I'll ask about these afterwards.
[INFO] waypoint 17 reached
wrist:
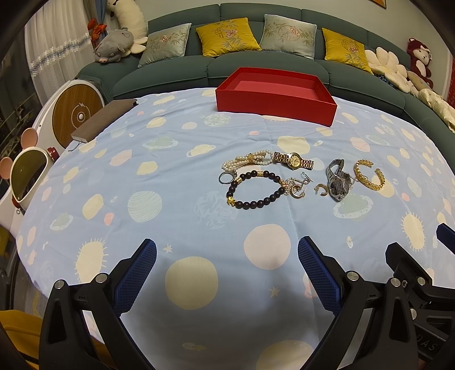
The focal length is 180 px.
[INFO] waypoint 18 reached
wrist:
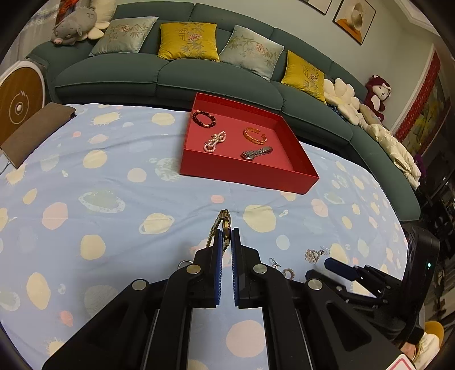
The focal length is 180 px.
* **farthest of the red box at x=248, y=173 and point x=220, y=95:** point x=220, y=95
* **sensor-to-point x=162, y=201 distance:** 22.4 cm
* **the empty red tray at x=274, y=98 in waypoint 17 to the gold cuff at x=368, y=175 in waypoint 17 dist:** 21.4 cm
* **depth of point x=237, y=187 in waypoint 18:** 28.1 cm
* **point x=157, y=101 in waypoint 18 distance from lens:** 81.4 cm
